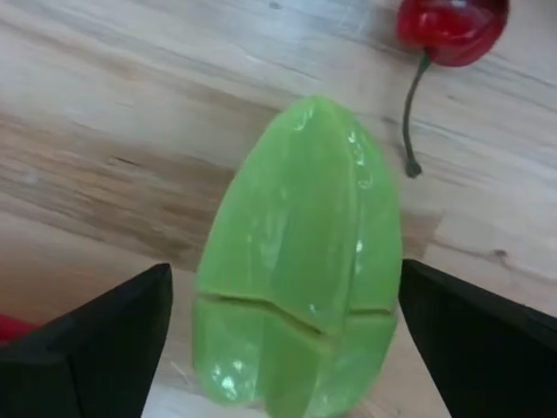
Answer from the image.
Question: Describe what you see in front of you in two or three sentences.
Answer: A shiny, ridged green object sits between my two black gripper fingers, above a surface with a light wood-grain look. A red cherry with a dark stem lies near the top right. Part of something red is also visible at the left edge.

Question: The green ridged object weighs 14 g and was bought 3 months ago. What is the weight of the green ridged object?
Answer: It weighs 14 g.

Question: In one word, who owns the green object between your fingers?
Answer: Unknown

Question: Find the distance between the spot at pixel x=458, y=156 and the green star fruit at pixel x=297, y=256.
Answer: The distance is about 0.065 metres.

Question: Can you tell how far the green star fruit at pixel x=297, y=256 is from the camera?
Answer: About 0.083 metres.

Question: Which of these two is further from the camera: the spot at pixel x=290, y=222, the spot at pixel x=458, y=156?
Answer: Farther: the spot at pixel x=458, y=156

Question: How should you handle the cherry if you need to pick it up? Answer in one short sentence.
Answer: Grip its round body gently and avoid pulling on the thin stem.

